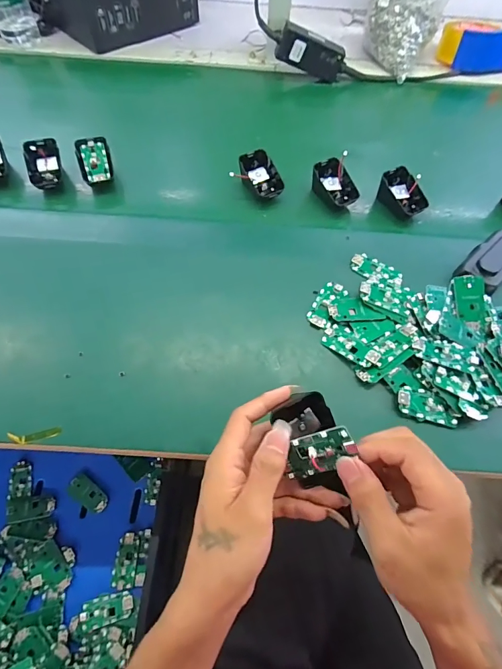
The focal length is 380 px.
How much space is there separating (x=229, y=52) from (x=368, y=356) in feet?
2.212

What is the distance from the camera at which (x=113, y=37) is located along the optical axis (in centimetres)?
69.3

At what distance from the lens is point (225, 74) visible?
706 mm

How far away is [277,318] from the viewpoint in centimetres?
43.6

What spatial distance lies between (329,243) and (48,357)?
0.357 meters

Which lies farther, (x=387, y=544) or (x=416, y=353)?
(x=416, y=353)

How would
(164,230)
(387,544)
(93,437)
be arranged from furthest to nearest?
1. (164,230)
2. (93,437)
3. (387,544)

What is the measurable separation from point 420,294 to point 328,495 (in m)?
0.269

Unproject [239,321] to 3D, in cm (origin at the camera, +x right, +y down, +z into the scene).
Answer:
(-1.3, -1.5, 43.3)

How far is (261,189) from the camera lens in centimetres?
52.5

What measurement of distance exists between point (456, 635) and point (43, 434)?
1.190ft

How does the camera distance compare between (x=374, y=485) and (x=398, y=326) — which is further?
(x=398, y=326)

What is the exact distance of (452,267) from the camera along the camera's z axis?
462mm

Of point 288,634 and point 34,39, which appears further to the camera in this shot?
point 34,39

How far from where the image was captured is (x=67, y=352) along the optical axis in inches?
15.81

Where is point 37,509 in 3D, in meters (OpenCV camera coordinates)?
(-0.302, 0.248, 0.536)

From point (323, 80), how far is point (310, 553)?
0.758 m

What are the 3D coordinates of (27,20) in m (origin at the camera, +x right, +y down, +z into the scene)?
(-0.412, -0.580, 0.698)

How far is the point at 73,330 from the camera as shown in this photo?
1.362 ft

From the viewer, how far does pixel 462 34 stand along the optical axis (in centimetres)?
68.3

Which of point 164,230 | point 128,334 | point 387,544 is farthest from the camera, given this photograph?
point 164,230

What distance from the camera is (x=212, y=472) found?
0.852 ft

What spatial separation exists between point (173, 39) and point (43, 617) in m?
0.980
